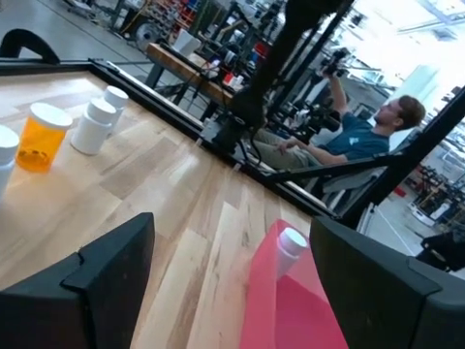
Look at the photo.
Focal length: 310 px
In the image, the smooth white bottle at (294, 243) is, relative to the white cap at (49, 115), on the right.
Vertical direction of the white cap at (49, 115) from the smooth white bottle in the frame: up
